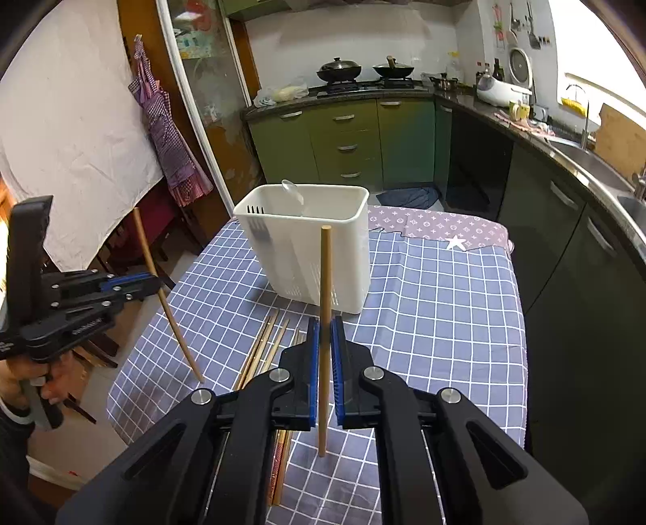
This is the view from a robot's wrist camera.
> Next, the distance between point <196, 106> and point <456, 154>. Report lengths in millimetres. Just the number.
1397
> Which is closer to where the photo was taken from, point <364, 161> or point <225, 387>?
point <225, 387>
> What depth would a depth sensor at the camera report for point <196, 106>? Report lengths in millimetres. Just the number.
883
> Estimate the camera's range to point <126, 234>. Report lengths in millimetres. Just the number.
1137
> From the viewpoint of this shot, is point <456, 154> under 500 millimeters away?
No.
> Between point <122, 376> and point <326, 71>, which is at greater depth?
point <326, 71>
